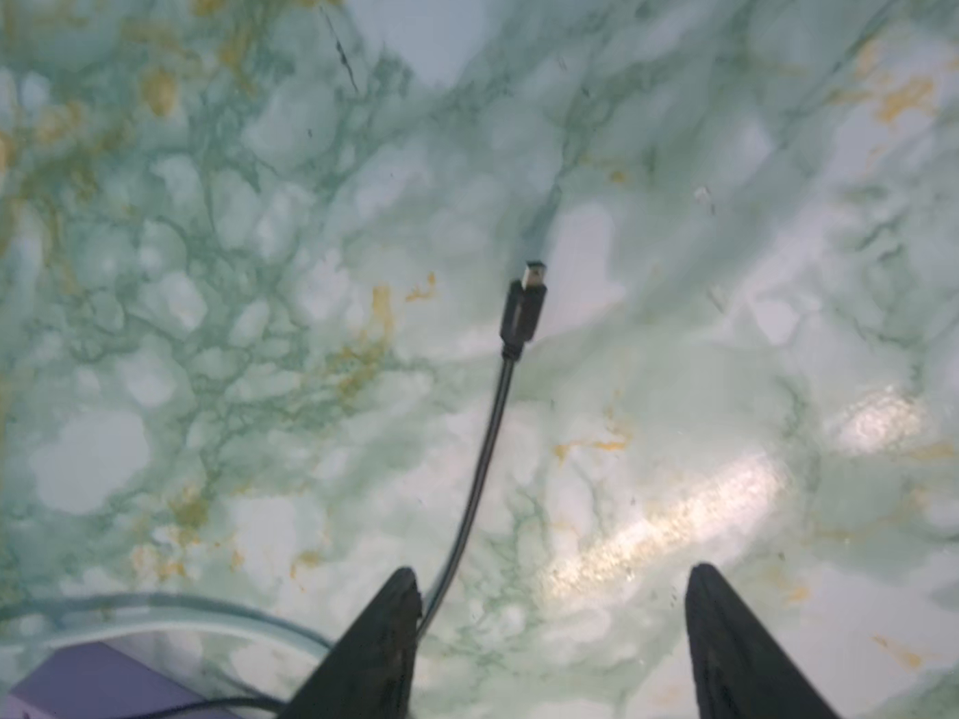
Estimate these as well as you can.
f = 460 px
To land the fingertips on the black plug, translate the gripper 5 mm left, 34 mm up and 71 mm forward.
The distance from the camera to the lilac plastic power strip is 217 mm.
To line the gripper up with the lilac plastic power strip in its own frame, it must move 148 mm down.
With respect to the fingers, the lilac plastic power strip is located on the left.
